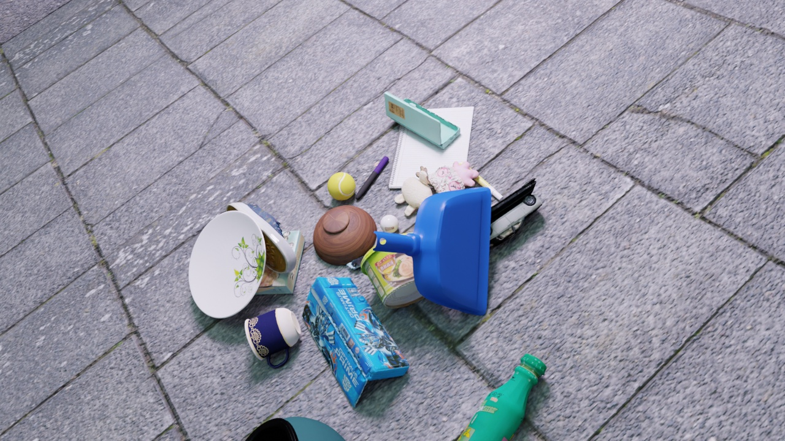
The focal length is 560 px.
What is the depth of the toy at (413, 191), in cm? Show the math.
Endpoints: (395, 202), (427, 171)
Actual span ≈ 9.9 cm
Apparent span = √((427 - 395)² + (202 - 171)²) = 45 px
Distance from the camera = focal length · actual span / apparent span = 560 · 9.9 / 45 = 123.2 cm
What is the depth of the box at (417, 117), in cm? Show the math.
Endpoints: (384, 94), (457, 137)
Actual span ≈ 20.1 cm
Apparent span = √((457 - 384)² + (137 - 94)²) = 85 px
Distance from the camera = focal length · actual span / apparent span = 560 · 20.1 / 85 = 132.4 cm
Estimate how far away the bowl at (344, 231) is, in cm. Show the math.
Endpoints: (313, 235), (375, 235)
Actual span ≈ 13.6 cm
Apparent span = 375 - 313 = 62 px
Distance from the camera = focal length · actual span / apparent span = 560 · 13.6 / 62 = 122.8 cm
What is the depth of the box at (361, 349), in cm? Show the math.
Endpoints: (317, 277), (381, 379)
Actual span ≈ 23.5 cm
Apparent span = √((381 - 317)² + (379 - 277)²) = 120 px
Distance from the camera = focal length · actual span / apparent span = 560 · 23.5 / 120 = 109.7 cm
